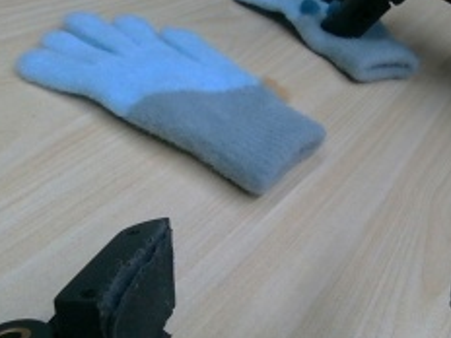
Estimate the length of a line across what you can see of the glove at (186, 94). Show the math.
True size ≈ 13.2 cm
Endpoints: (59, 31), (306, 155)
Apparent size = √((306 - 59)² + (155 - 31)²) = 276 px
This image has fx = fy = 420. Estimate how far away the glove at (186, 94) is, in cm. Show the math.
Depth = focal length × true size / apparent size = 420 × 13.2 / 276 = 20.1 cm
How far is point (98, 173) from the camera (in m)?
0.160
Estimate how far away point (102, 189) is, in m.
0.156
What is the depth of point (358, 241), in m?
0.177
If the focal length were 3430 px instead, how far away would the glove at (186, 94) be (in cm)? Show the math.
Depth = focal length × true size / apparent size = 3430 × 13.2 / 276 = 164.0 cm
